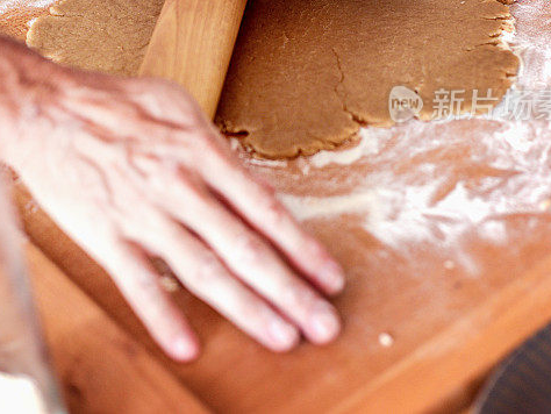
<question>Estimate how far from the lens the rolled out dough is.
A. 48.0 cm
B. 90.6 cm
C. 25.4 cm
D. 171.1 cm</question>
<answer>B</answer>
